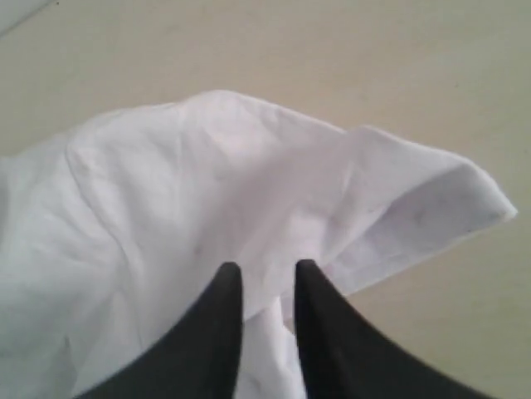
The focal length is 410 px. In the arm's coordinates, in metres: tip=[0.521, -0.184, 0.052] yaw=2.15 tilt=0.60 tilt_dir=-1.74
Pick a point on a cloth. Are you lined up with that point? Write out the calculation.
Cloth: pixel (124, 211)
Where the gripper would land if lowered straight down: (322, 269)
Offset right in the image ≈ -0.093 m
Offset up in the image ≈ 0.020 m
Image right, in the arm's axes = (cos(yaw), sin(yaw)) = (cos(2.15), sin(2.15)) = (-0.547, 0.837)
Image up, in the arm's axes = (-sin(yaw), cos(yaw)) = (-0.837, -0.547)
Move = offset right × image right + offset up × image up = -0.093 × (-0.547, 0.837) + 0.020 × (-0.837, -0.547) = (0.034, -0.089) m
New position = tip + move = (0.521, -0.184) + (0.034, -0.089) = (0.555, -0.273) m
Length of the move = √(0.034² + (-0.089)²) = 0.095 m
Lined up (within 0.02 m)? 0.095 ≥ 0.02, so no
